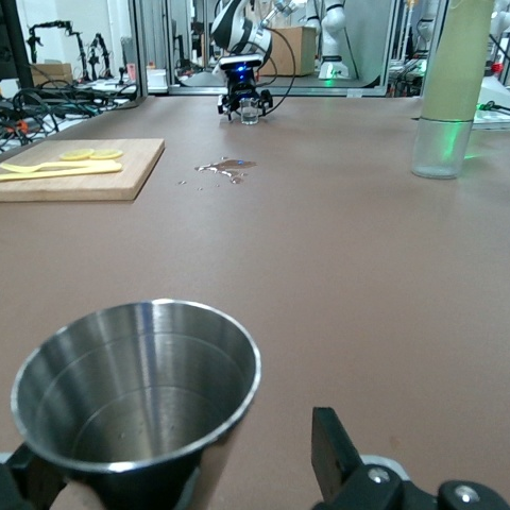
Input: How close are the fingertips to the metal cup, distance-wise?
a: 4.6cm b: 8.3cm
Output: a
